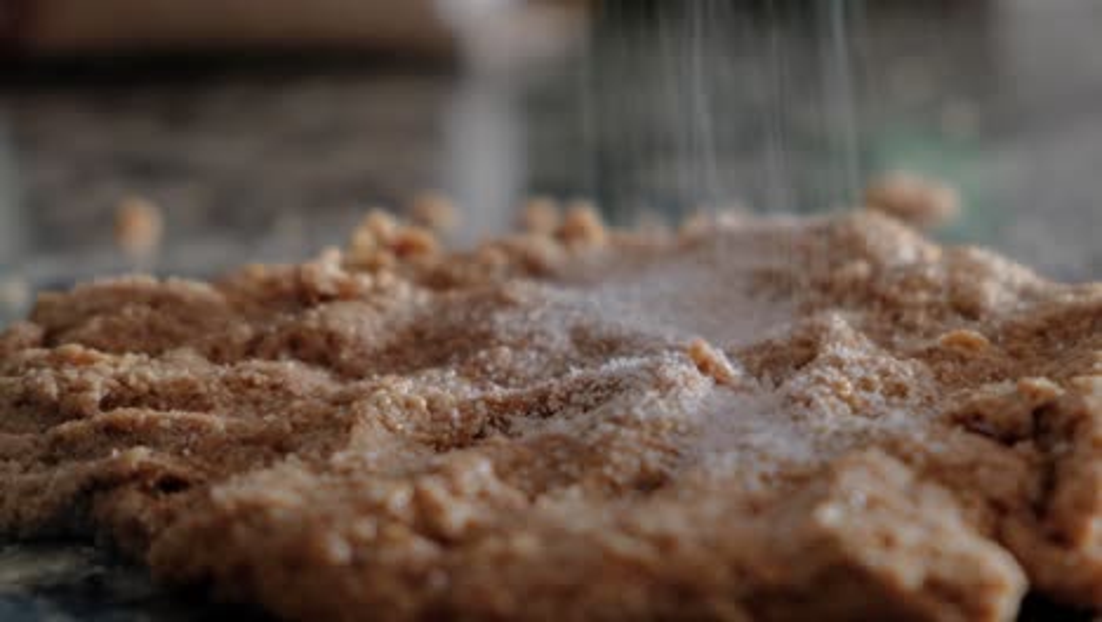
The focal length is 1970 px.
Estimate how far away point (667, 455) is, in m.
0.23
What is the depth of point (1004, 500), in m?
0.23
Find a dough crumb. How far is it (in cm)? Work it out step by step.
Position in the image: (914, 199)
Edge pixels: (865, 192), (959, 208)
Apparent span = √((959 - 865)² + (208 - 192)²) = 95 px
Actual span ≈ 1.8 cm
Depth = focal length · actual span / apparent span = 1970 · 1.8 / 95 = 37.3 cm
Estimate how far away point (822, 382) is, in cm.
24.5
